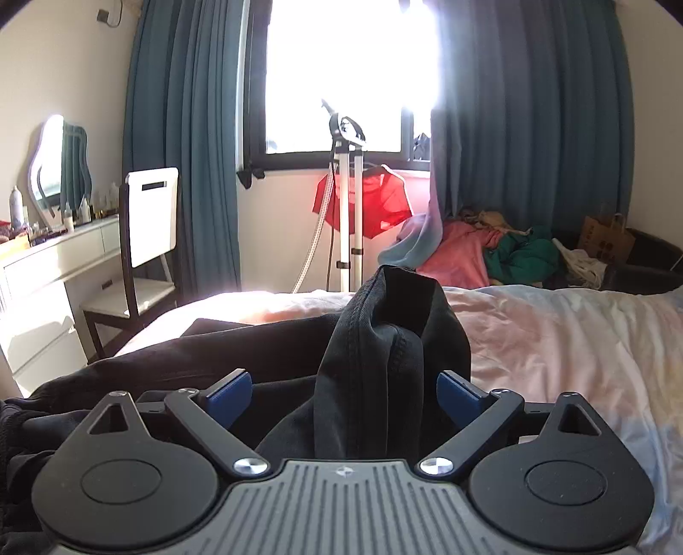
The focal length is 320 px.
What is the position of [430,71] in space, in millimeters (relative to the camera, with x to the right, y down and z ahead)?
(387, -1023, 1133)

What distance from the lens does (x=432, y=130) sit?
120.9 centimetres

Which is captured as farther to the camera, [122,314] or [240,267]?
[240,267]

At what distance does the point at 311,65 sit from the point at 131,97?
1.082 m

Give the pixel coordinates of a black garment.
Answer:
(376, 354)

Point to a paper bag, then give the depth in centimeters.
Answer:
(605, 238), 120.2 centimeters

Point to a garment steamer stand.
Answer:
[348, 205]

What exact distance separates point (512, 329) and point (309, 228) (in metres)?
1.271

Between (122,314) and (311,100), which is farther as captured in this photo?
(311,100)

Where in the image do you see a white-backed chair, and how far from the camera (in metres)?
(144,238), 1.016 metres

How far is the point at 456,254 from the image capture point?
1.214 meters

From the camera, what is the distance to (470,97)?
1.211 meters

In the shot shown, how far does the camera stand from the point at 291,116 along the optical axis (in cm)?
153.2

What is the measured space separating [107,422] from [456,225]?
138.8 centimetres

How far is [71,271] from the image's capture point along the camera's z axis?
0.835 metres

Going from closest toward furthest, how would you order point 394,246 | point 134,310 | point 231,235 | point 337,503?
point 337,503
point 134,310
point 394,246
point 231,235

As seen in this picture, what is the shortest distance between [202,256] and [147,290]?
1.368 feet

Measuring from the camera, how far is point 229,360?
27.9 centimetres

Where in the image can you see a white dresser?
(46, 278)

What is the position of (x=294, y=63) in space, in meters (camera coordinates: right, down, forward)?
(-0.284, -1.306, 1.411)

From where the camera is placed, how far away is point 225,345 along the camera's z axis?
0.934 ft

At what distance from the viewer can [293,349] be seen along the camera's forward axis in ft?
0.911
